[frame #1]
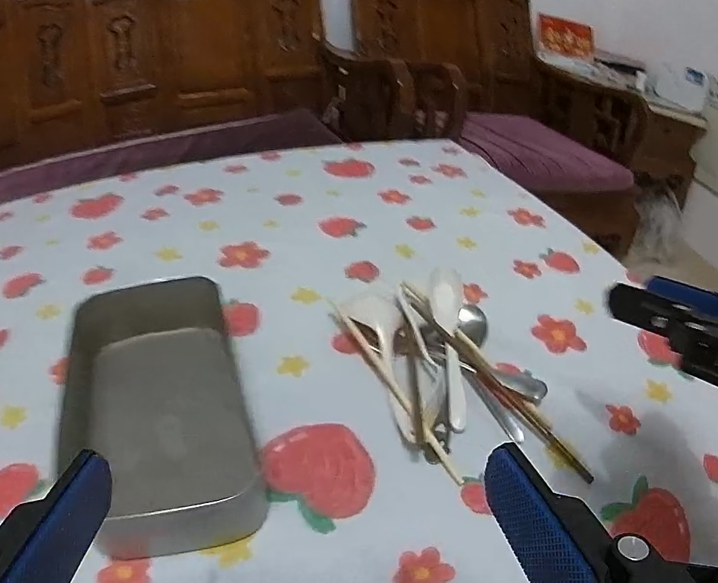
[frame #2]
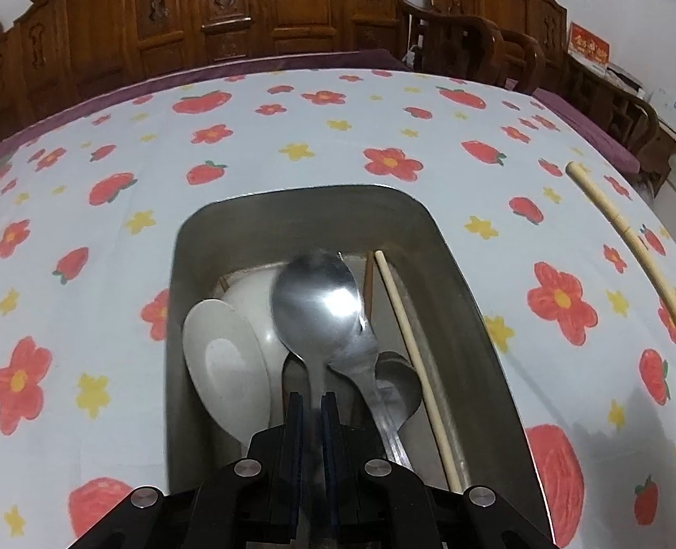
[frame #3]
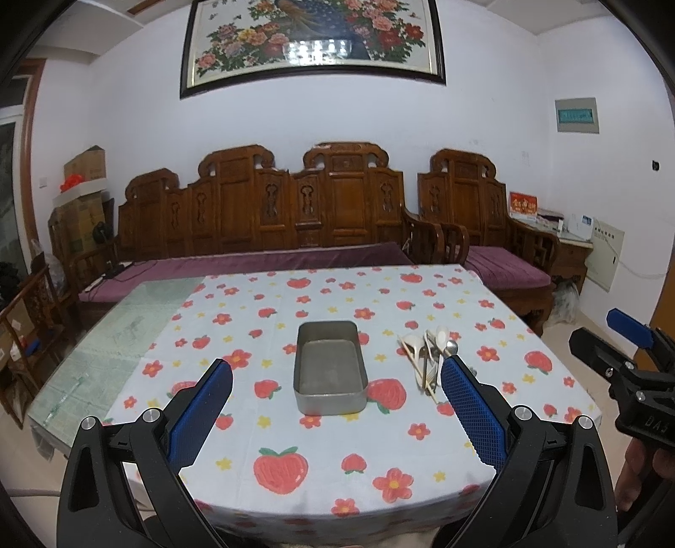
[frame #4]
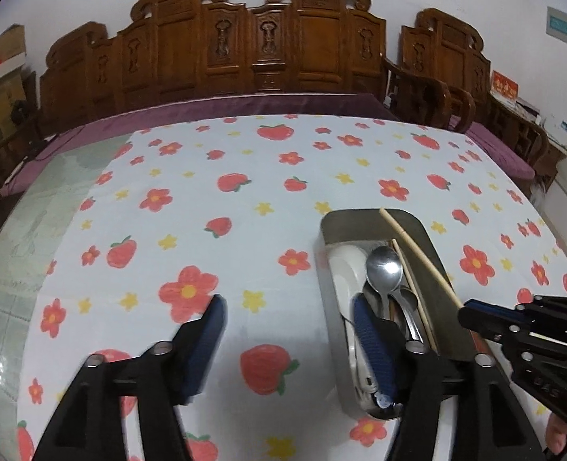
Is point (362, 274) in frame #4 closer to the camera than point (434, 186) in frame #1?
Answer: Yep.
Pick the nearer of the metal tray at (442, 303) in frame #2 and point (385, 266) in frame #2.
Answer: metal tray at (442, 303) in frame #2
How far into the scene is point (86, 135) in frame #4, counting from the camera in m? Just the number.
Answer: 0.871
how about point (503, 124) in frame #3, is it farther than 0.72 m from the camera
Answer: Yep.
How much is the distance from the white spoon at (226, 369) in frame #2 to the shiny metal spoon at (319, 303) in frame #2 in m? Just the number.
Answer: 0.048
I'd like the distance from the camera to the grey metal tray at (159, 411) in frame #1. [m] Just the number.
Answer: 0.313
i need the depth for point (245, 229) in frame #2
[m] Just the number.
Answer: 0.175
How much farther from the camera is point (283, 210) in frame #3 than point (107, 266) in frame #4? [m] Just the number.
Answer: 1.237
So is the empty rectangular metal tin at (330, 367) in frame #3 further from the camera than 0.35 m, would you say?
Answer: Yep.
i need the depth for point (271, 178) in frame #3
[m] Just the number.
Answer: 1.462
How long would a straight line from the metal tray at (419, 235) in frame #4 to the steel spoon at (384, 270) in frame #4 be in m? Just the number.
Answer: 0.068
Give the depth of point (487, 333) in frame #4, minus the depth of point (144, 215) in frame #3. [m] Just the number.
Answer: -1.328
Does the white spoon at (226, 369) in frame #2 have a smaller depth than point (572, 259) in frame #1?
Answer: Yep.
